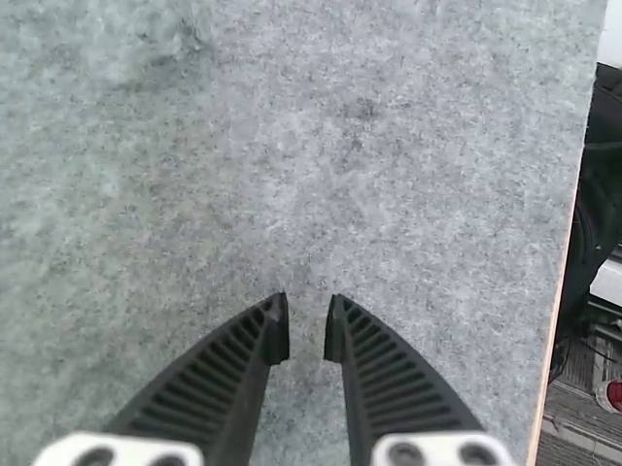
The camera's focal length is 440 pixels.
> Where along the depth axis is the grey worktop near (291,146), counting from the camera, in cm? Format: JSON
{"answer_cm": 17.6}
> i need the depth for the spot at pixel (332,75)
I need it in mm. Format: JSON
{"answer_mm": 191}
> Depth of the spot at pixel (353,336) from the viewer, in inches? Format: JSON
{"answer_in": 4.4}
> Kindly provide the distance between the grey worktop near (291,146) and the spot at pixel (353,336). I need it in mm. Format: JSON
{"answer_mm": 92}
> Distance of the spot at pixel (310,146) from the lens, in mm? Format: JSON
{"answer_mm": 178}
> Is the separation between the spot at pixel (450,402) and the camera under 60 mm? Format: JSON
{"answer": false}
